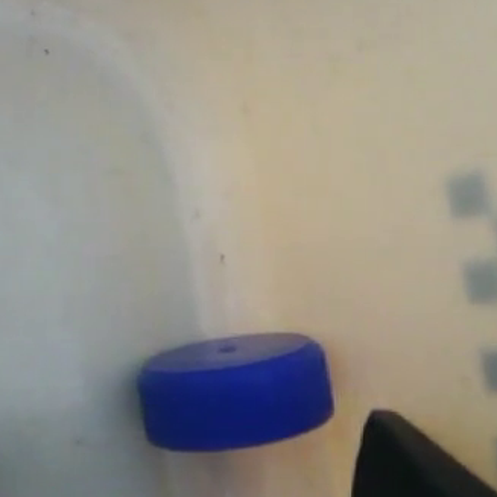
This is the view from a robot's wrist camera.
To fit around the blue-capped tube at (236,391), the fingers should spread 3 cm.
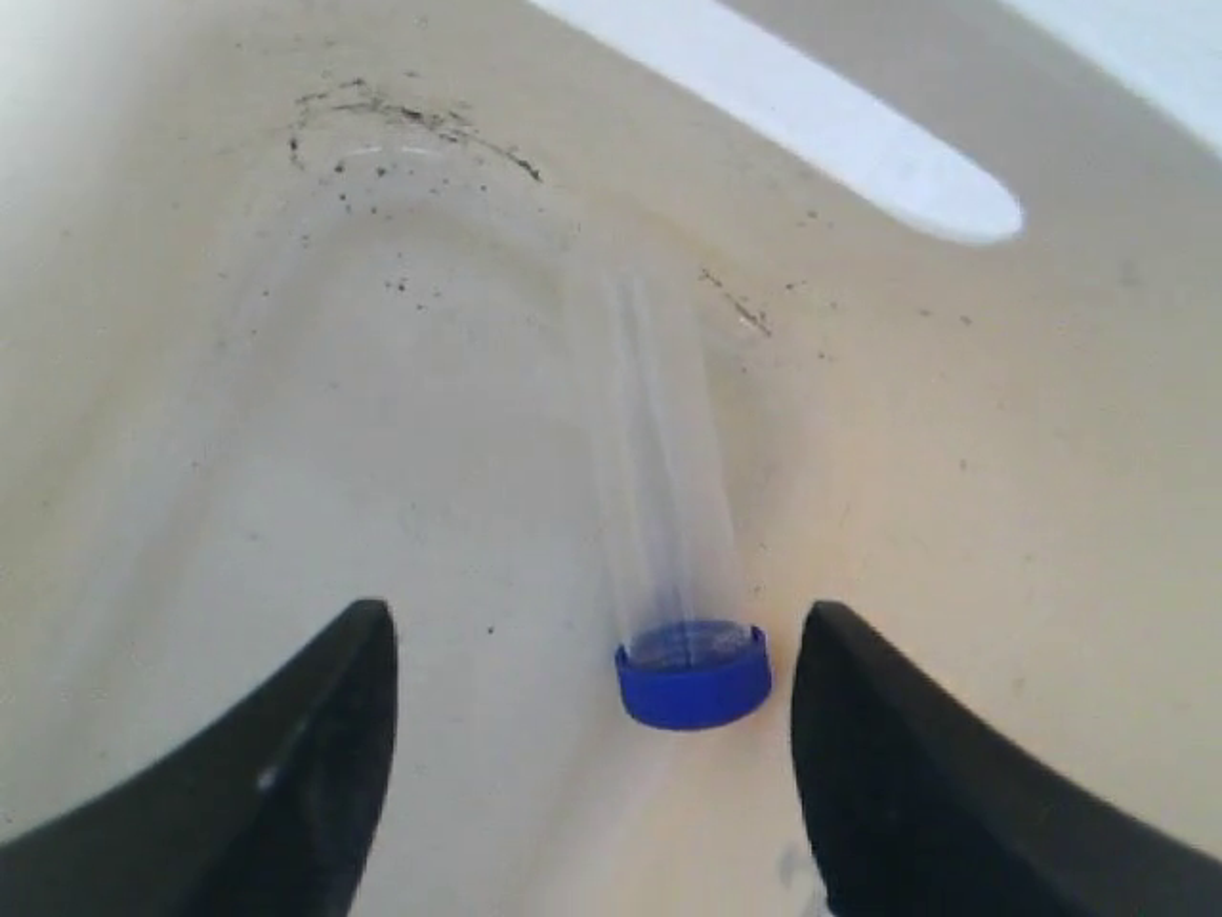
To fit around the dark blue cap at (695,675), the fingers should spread 3 cm.
